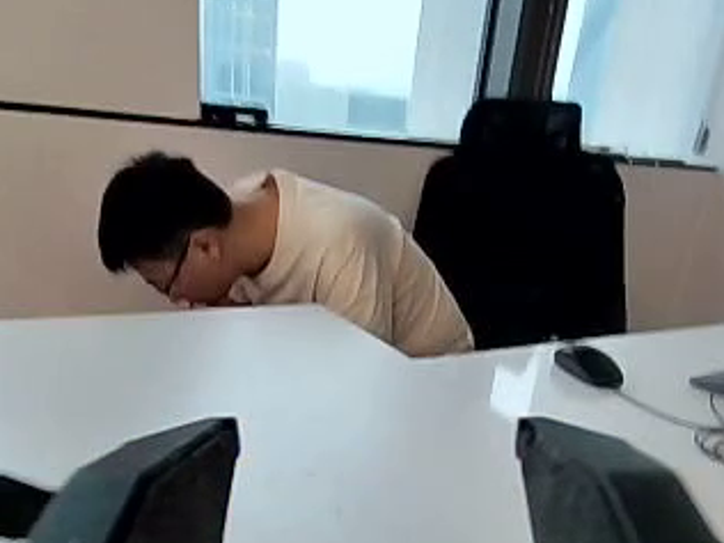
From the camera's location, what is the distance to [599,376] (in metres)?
0.814

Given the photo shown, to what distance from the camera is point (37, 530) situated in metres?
0.067

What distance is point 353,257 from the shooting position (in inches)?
43.74

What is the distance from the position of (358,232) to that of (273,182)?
0.535ft

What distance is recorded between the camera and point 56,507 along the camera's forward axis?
0.232ft

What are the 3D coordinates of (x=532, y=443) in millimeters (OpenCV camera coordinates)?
(24, 24, 96)

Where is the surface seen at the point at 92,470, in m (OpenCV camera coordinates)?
(-0.030, 0.022, 0.077)

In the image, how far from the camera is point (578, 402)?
0.752 metres

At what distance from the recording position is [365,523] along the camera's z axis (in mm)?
491

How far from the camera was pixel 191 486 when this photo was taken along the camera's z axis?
0.268ft

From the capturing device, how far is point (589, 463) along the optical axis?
75mm

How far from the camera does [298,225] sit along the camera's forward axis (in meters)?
1.114

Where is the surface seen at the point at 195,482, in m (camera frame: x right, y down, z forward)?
(-0.020, 0.026, 0.084)
